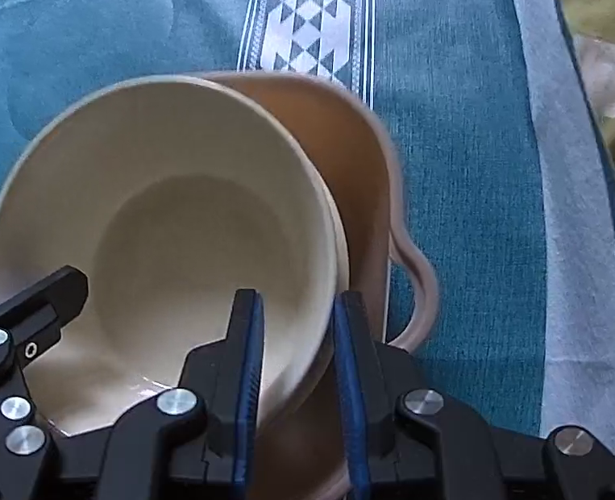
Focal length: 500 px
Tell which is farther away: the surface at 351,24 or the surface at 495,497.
the surface at 351,24
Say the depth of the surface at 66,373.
13.4 centimeters
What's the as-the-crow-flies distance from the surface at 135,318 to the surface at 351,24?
16.2 centimeters
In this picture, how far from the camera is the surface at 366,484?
6.9 centimeters
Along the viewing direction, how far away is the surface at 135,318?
15.0 centimeters
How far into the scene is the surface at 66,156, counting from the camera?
13.4 centimeters
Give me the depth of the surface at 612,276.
13.6 centimeters
